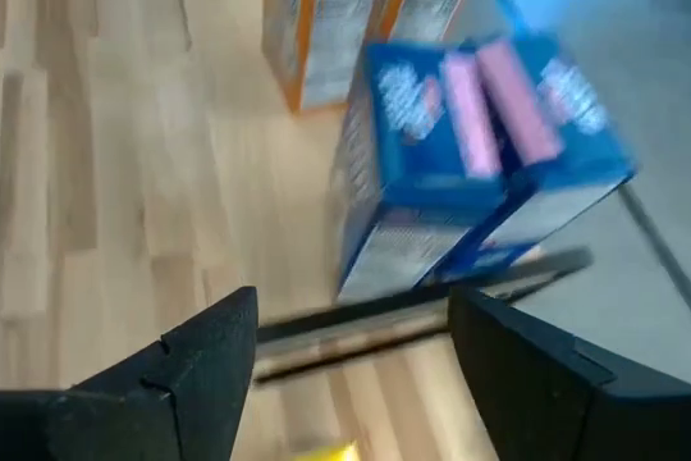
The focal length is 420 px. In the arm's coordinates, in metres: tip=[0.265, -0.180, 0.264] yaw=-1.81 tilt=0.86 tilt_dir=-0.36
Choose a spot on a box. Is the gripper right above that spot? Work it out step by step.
Box: at (417, 181)
Going straight down, the gripper lands at: (285, 406)
Offset right in the picture ≈ 0.022 m
Offset up in the picture ≈ 0.042 m
Picture right, in the arm's axes = (cos(yaw), sin(yaw)) = (cos(-1.81), sin(-1.81)) = (-0.237, -0.972)
Picture up, in the arm's axes = (-sin(yaw), cos(yaw)) = (0.972, -0.237)
Move = offset right · picture right + offset up · picture up = 0.022 · (-0.237, -0.972) + 0.042 · (0.972, -0.237) = (0.036, -0.031) m
Target = tip + move = (0.265, -0.180) + (0.036, -0.031) = (0.301, -0.211) m
Length of the move = √(0.036² + (-0.031)²) = 0.048 m
Lined up (within 0.02 m)? 0.048 ≥ 0.02, so no
